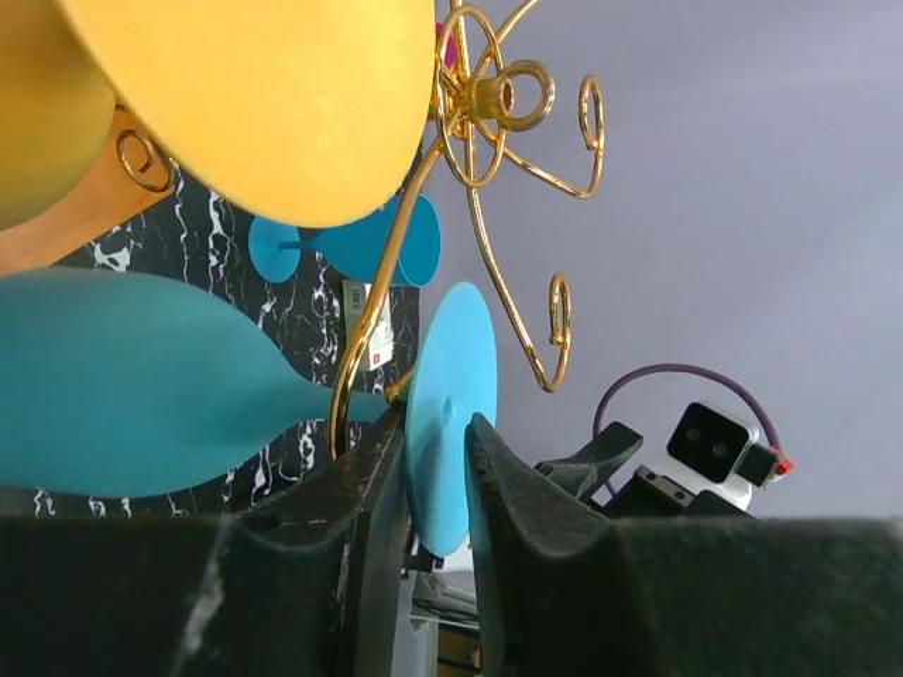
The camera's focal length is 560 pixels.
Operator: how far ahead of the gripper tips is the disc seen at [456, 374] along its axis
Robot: 11 millimetres
